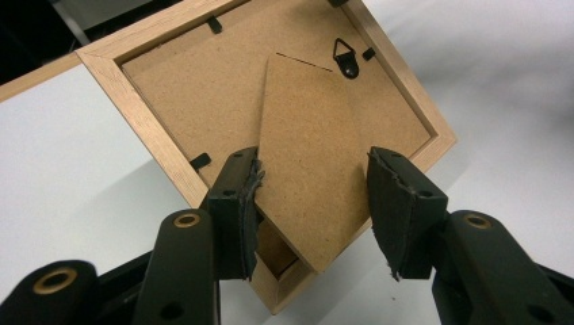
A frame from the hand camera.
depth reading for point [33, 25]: 1483 mm
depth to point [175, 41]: 111 mm
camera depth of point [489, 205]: 145 mm
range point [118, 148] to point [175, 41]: 138 mm
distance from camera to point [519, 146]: 163 mm
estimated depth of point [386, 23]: 266 mm
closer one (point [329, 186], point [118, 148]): point [329, 186]
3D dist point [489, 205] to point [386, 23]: 192 mm
